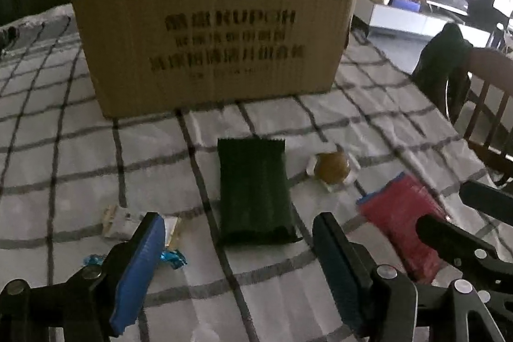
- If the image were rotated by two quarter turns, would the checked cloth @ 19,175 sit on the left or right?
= right
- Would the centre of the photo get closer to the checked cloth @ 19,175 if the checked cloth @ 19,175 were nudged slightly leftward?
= no
